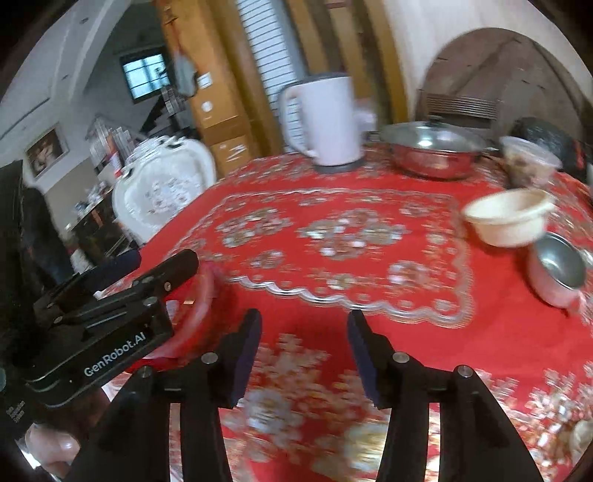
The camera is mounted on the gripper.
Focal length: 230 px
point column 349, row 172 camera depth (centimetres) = 51.5
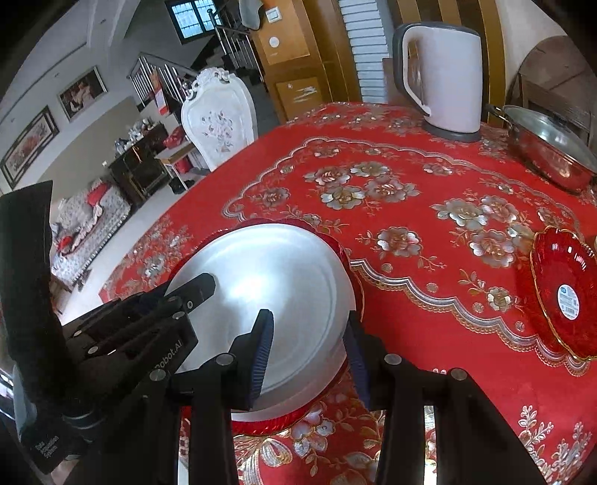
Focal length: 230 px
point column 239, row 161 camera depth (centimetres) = 47.5
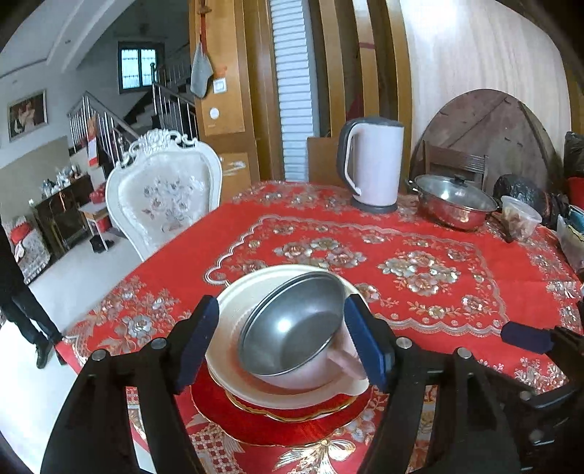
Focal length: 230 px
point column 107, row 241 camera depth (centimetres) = 207.0
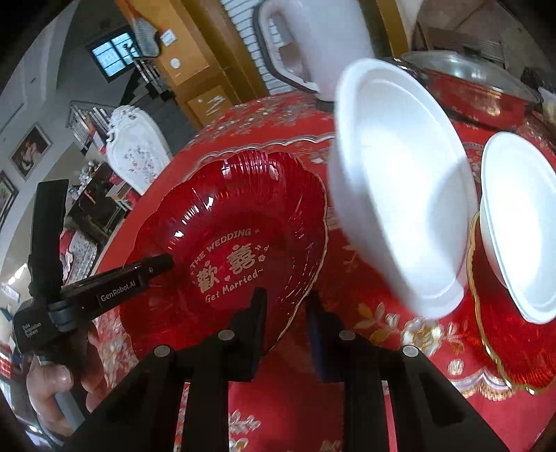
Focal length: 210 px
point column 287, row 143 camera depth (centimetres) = 30.3
